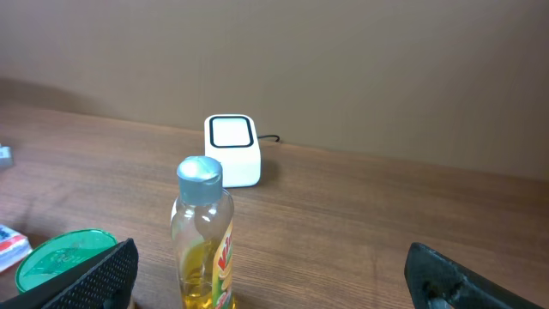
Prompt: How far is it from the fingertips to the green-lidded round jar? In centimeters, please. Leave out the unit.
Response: 20.7

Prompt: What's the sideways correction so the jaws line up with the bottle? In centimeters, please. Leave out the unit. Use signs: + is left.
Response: +4.9

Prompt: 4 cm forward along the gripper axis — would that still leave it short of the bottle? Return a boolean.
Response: true

